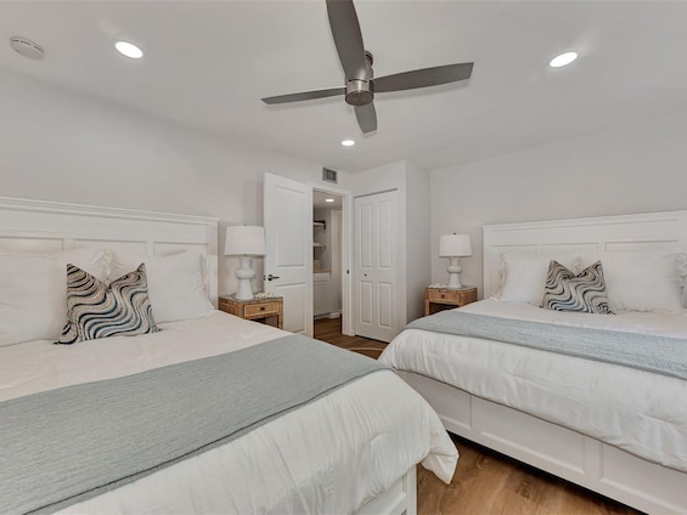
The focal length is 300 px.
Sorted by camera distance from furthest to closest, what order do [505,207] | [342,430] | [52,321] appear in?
1. [505,207]
2. [52,321]
3. [342,430]

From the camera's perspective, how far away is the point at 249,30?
5.40ft

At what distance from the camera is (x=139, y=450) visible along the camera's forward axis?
0.68 meters

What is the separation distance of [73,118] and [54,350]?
5.98 feet

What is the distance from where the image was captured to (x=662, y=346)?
1524 mm

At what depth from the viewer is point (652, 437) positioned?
1.30 m

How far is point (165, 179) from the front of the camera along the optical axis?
8.79ft

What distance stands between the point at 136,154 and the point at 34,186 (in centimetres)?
73

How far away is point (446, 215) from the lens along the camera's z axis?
4259mm

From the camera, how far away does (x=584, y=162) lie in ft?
10.6

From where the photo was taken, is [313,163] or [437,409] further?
[313,163]

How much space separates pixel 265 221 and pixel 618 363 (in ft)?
9.40

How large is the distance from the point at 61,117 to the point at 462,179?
4.15 m

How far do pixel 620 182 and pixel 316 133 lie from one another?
9.90 ft

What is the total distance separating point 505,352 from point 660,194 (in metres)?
2.57

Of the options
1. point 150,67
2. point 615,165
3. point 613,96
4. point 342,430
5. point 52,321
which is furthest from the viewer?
point 615,165

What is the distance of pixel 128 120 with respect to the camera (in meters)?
2.46

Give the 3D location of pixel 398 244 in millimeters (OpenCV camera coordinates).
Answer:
(707, -168, 4004)

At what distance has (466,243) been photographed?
3.70 metres

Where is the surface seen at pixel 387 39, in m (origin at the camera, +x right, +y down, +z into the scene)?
(0.24, -1.23, 1.72)

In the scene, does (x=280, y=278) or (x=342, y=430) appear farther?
(x=280, y=278)

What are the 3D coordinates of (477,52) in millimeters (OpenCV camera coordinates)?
(807, -1245, 1868)

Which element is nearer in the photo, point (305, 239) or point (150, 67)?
point (150, 67)
